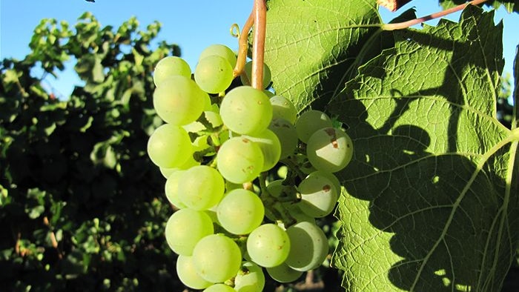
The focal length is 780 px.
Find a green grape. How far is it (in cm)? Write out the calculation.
Location: (246, 110)
Edges: (222, 103), (271, 118)
Apparent size = sqrt((271 - 222)**2 + (118 - 103)**2) = 51 px
True size ~ 1.5 cm
Depth = focal length * true size / apparent size = 780 * 1.5 / 51 = 22.9 cm
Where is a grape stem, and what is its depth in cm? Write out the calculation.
Location: (243, 47)
Edges: (236, 76), (251, 12)
Apparent size = sqrt((251 - 236)**2 + (76 - 12)**2) = 66 px
True size ~ 2.1 cm
Depth = focal length * true size / apparent size = 780 * 2.1 / 66 = 24.8 cm
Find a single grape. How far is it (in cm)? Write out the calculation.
Location: (179, 100)
Edges: (153, 96), (204, 104)
Apparent size = sqrt((204 - 153)**2 + (104 - 96)**2) = 52 px
True size ~ 1.6 cm
Depth = focal length * true size / apparent size = 780 * 1.6 / 52 = 24.0 cm
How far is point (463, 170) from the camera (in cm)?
29.9
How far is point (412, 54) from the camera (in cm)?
28.6
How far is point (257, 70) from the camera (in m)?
0.231
